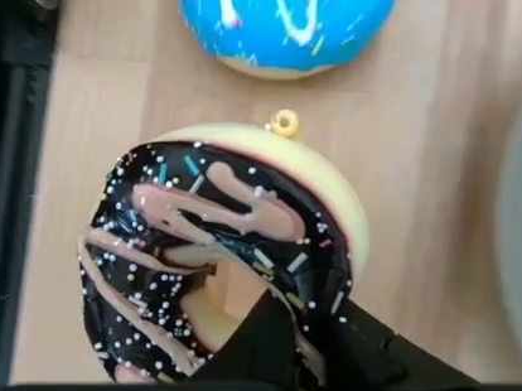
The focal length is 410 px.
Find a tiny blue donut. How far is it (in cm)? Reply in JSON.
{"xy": [276, 38], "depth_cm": 13.5}
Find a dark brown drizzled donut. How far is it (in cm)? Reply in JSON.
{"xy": [198, 202], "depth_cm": 8.9}
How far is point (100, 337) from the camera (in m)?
0.104
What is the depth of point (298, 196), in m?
0.083
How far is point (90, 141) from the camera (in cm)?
17.4
